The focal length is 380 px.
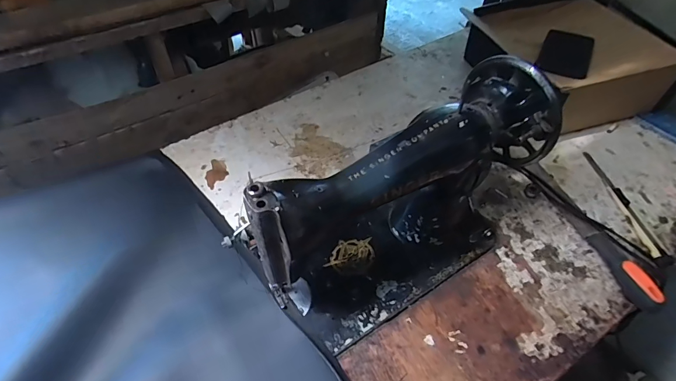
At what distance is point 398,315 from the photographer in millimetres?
450

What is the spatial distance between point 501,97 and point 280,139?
350 millimetres

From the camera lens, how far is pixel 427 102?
68.1cm

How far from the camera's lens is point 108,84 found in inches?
27.69

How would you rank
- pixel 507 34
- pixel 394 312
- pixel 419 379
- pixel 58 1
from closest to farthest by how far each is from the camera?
pixel 419 379 → pixel 394 312 → pixel 58 1 → pixel 507 34

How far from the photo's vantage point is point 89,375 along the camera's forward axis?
390 mm

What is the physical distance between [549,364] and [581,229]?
0.20 m

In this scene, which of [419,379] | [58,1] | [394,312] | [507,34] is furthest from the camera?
[507,34]

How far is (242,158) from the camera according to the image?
600 mm

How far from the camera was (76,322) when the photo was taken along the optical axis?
0.41 metres

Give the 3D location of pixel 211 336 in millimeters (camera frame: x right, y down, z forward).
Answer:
(-142, 163, 422)

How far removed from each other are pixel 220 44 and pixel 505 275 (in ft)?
4.26

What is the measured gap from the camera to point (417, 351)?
42.2 cm

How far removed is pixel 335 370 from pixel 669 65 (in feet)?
2.06

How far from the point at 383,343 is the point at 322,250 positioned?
13.6 cm

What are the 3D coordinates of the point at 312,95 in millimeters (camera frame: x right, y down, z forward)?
(-47, -175, 699)

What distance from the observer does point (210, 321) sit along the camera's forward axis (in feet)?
1.42

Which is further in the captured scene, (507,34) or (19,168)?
(507,34)

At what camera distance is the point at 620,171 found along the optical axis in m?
0.59

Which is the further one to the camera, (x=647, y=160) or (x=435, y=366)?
(x=647, y=160)

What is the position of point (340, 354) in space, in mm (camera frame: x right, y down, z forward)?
(2, 182, 420)

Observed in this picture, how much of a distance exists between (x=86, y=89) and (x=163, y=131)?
0.470 ft

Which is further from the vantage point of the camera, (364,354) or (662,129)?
(662,129)
